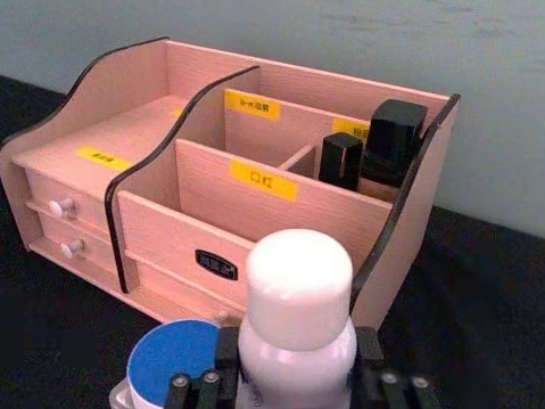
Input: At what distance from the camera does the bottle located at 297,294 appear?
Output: It's roughly 0.127 metres from the lens.
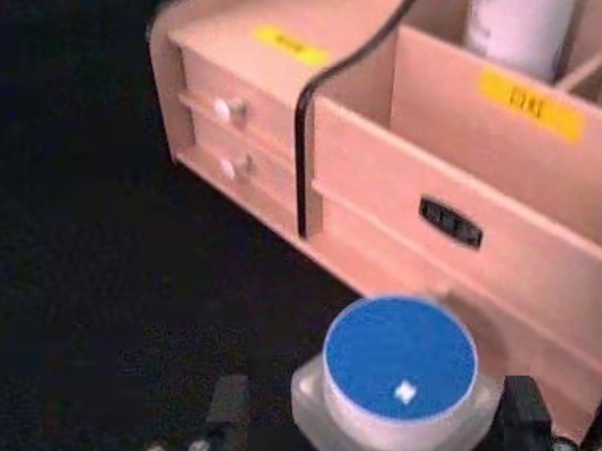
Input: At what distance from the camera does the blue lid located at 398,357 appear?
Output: It's roughly 0.218 metres from the lens.
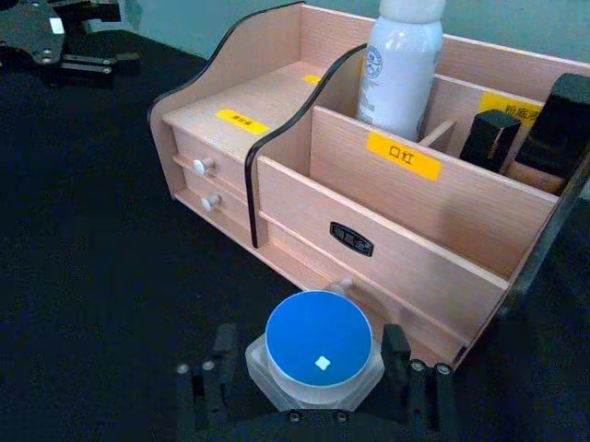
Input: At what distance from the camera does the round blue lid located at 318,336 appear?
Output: It's roughly 0.179 metres from the lens.
